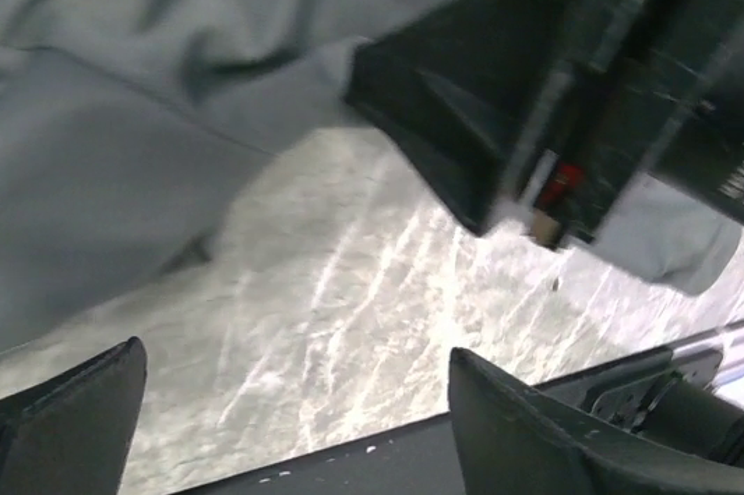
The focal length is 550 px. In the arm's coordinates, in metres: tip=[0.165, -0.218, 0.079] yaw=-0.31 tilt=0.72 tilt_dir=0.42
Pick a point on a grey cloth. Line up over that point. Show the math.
Grey cloth: pixel (77, 108)
Where the gripper would land: (199, 274)
Error right in the image: about -0.034 m
Error up in the image: about 0.060 m
Image right, in the arm's axes = (cos(yaw), sin(yaw)) = (cos(-0.31), sin(-0.31)) = (0.952, -0.305)
Image up, in the arm's axes = (-sin(yaw), cos(yaw)) = (0.305, 0.952)
Move = error right * image right + error up * image up = -0.034 * (0.952, -0.305) + 0.060 * (0.305, 0.952) = (-0.014, 0.067) m
New position = tip + move = (0.165, -0.218) + (-0.014, 0.067) = (0.151, -0.151) m
Length of the move = sqrt((-0.014)^2 + 0.067^2) = 0.068 m
Lined up to begin with (within 0.02 m)? 0.068 >= 0.02, so no
